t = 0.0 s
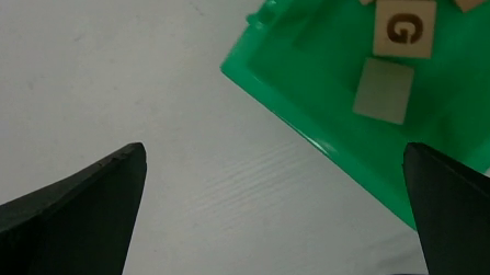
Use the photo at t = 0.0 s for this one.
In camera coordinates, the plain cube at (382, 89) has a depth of 242 mm.
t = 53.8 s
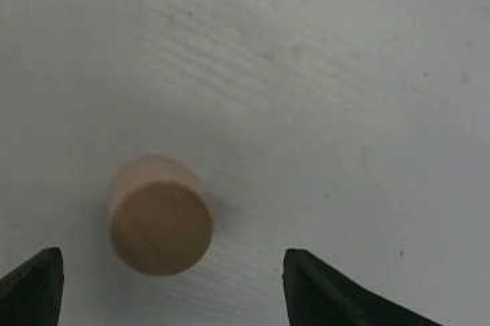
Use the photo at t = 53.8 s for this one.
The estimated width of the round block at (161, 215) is 28 mm.
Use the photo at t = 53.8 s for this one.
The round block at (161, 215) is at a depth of 142 mm.
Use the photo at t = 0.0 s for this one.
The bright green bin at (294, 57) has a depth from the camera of 260 mm.
